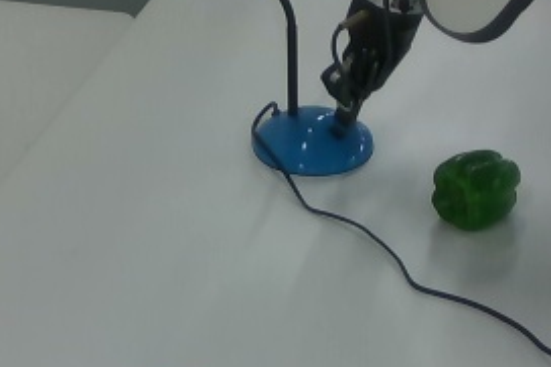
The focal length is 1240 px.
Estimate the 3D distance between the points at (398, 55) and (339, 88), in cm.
10.4
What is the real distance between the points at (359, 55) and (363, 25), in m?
0.04
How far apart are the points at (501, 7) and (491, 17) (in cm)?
1.3
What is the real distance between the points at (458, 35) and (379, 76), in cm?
23.2
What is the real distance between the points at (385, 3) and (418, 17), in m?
0.05
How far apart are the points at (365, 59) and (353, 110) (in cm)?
8.3
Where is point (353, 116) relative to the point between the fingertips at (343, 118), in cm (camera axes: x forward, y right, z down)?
-1.6, 0.9, 0.0
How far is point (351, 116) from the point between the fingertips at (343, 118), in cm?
2.1
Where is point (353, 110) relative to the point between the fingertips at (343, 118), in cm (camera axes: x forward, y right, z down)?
-2.7, 0.7, -0.5
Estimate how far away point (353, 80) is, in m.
1.32
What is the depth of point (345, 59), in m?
1.28
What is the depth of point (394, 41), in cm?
125.1
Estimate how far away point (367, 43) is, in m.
1.26
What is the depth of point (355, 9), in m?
1.25
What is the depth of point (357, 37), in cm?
126.0
